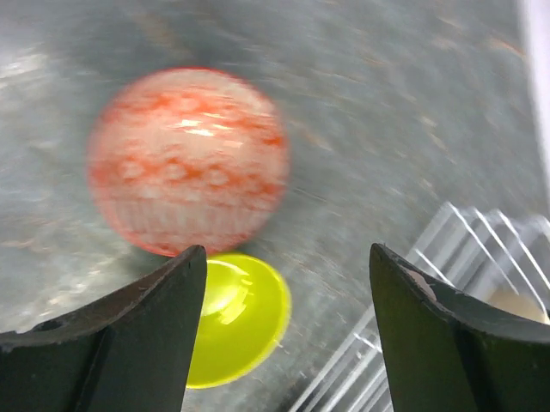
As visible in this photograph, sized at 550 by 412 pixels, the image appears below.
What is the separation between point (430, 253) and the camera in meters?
0.435

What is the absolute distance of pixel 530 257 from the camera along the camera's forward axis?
0.541 meters

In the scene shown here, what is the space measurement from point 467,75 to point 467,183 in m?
0.123

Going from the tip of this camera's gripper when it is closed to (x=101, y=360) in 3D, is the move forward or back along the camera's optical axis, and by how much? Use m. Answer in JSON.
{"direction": "back", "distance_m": 0.081}

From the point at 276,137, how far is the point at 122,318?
18.0 cm

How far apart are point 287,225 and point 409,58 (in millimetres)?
191

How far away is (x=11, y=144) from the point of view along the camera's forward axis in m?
0.233

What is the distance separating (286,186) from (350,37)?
135mm

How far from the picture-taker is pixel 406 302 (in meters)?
0.099

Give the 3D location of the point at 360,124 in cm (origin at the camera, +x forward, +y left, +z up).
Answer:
(33.6, -7.9, 7.4)

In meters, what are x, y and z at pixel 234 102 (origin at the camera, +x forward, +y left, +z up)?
(0.228, 0.024, 0.063)

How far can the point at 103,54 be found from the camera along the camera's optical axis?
0.238 meters

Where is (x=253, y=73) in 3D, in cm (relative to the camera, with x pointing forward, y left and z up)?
(28.1, 1.6, 10.0)

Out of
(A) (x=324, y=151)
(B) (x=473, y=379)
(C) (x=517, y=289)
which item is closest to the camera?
(B) (x=473, y=379)

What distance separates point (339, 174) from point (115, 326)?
11.39 inches

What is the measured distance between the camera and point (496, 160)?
1.428 ft

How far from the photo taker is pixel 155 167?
223 mm

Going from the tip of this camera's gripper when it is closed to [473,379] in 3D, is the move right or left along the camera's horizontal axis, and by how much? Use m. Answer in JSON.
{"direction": "right", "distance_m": 0.030}

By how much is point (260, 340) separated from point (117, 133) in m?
0.197

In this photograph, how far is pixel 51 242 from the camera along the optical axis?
0.259m

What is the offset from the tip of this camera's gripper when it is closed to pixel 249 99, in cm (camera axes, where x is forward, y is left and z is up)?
(8.1, 2.0, 8.4)

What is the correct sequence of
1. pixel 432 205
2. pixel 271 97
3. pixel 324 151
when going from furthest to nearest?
pixel 432 205 > pixel 324 151 > pixel 271 97

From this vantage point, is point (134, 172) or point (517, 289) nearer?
point (134, 172)

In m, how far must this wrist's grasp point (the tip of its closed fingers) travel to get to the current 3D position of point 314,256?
0.217

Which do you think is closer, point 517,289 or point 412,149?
point 412,149

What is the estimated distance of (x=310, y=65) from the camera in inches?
11.76

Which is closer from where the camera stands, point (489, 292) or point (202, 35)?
point (202, 35)
